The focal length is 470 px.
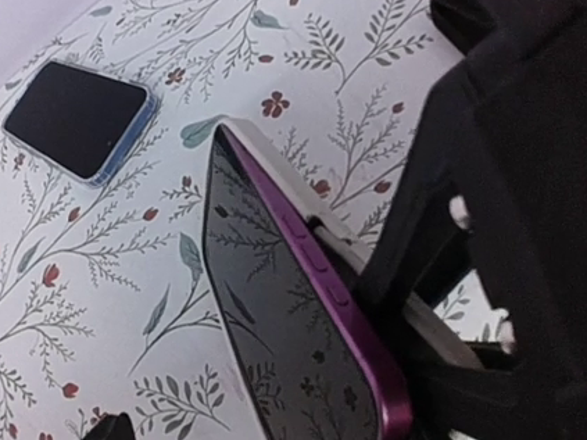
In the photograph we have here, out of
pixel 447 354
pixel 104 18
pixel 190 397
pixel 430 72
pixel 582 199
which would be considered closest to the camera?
pixel 582 199

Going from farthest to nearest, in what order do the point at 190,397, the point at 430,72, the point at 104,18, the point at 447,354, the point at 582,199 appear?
the point at 104,18 → the point at 430,72 → the point at 190,397 → the point at 447,354 → the point at 582,199

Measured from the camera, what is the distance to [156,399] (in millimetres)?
215

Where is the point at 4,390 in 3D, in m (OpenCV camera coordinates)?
(-0.179, 0.110, 0.247)

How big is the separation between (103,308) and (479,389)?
0.22 meters

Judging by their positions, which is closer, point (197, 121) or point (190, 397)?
point (190, 397)

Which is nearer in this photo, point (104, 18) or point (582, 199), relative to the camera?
point (582, 199)

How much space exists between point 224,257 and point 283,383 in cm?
6.0

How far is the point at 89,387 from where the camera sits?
0.23 m

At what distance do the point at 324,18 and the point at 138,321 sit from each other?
0.21 metres

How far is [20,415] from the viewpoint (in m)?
0.24

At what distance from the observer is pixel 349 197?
22.3 cm

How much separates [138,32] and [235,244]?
243 mm

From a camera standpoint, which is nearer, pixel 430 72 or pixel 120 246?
pixel 430 72

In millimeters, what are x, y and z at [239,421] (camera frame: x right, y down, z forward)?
(-23, 91, 200)

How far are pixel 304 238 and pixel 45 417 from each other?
211mm

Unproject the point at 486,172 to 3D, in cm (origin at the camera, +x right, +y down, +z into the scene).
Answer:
(2.7, -0.6, 6.3)

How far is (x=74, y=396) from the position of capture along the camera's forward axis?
23.0 centimetres

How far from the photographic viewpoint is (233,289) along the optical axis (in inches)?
6.49

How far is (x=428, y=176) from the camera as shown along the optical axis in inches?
3.06

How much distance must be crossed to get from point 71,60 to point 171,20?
3.89 inches

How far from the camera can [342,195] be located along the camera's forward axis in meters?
0.23

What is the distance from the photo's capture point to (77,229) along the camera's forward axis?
0.27 m
